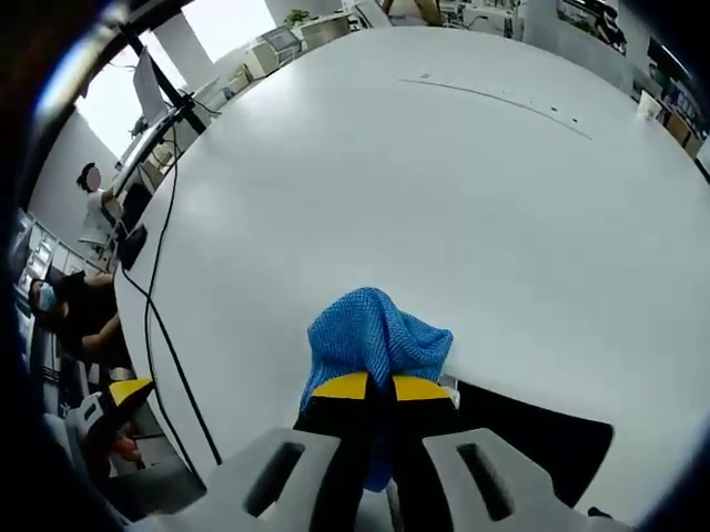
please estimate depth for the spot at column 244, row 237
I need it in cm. 20 cm
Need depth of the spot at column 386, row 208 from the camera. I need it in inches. 7 in
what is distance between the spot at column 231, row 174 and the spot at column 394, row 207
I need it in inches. 9 in
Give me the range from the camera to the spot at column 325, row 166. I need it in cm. 21 cm
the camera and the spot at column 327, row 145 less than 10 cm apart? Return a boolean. false
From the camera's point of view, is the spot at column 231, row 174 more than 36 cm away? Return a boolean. false
